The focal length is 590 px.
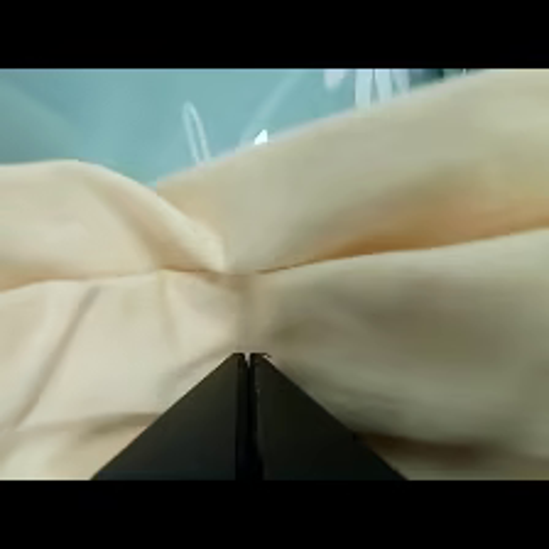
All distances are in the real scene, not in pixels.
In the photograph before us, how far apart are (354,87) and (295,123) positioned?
0.051 metres

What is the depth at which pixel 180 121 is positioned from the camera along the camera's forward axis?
222 millimetres

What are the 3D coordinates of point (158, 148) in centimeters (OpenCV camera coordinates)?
(-3.6, -5.0, 21.7)

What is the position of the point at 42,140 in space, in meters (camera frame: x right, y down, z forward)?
(-0.067, -0.045, 0.185)

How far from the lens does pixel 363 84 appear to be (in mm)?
304

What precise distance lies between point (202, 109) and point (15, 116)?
2.96 inches

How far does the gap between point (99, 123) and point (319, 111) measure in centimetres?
12.1

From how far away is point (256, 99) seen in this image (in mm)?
250

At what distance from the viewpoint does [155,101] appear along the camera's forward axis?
0.213 m

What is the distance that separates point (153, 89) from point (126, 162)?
0.094 feet

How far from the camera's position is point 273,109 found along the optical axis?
0.846 ft

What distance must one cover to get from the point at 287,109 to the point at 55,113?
0.372 feet

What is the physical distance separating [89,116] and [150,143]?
0.086 feet

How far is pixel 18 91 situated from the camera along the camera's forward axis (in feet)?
0.579

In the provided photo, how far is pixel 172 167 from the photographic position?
223mm

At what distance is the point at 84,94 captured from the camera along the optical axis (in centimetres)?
19.2

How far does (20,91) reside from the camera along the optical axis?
0.177 meters

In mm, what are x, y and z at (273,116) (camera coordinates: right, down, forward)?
(8, -74, 258)
